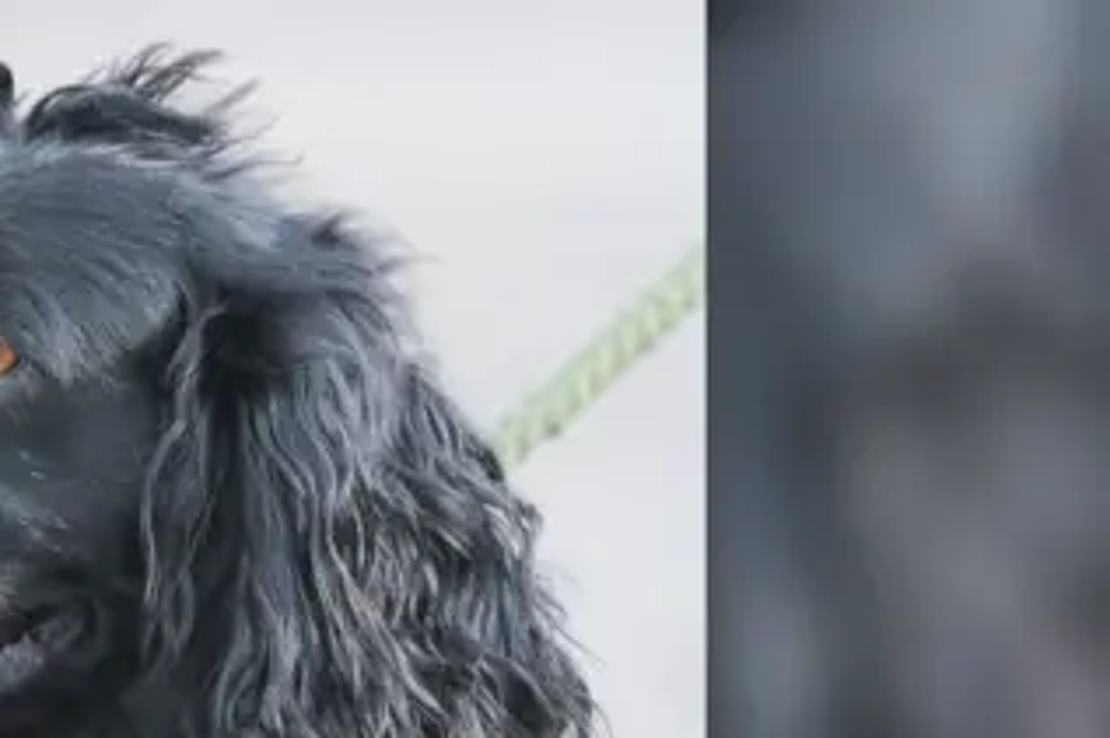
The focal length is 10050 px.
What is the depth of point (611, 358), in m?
2.877
